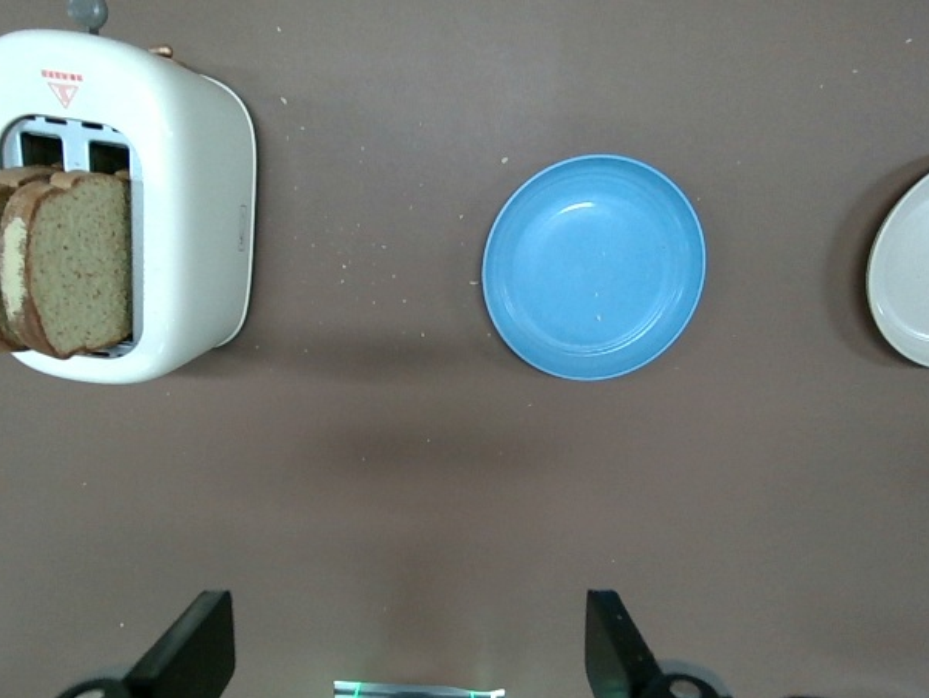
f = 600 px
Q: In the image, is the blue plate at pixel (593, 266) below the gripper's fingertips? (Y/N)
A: N
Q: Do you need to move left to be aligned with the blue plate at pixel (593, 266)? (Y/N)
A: N
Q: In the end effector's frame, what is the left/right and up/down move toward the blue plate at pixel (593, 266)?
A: right: 14.1 centimetres; up: 13.0 centimetres
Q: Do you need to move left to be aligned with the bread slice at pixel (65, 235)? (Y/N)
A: Y
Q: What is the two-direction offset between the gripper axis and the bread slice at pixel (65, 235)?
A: left: 21.2 centimetres; up: 12.8 centimetres
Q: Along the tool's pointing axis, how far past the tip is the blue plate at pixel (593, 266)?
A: 39.6 centimetres
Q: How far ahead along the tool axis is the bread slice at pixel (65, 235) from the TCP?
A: 19.0 centimetres
